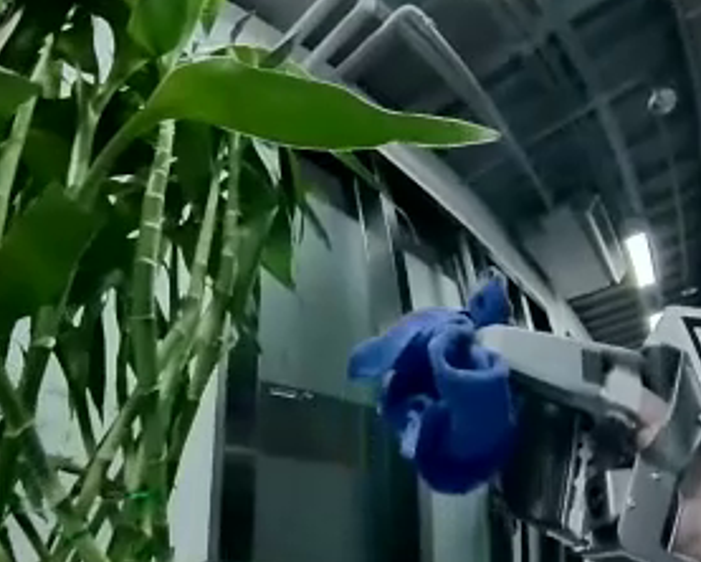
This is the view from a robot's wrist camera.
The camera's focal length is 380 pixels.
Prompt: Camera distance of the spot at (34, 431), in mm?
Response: approx. 146 millimeters

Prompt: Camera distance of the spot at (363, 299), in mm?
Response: approx. 1454 millimeters

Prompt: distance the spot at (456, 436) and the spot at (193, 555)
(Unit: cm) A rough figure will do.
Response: approx. 64 centimeters

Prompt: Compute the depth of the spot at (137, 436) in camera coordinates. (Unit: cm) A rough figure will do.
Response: approx. 22 centimeters

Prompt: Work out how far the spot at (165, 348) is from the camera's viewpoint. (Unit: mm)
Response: approx. 251 millimeters

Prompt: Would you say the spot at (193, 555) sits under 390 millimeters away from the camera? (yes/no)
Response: no

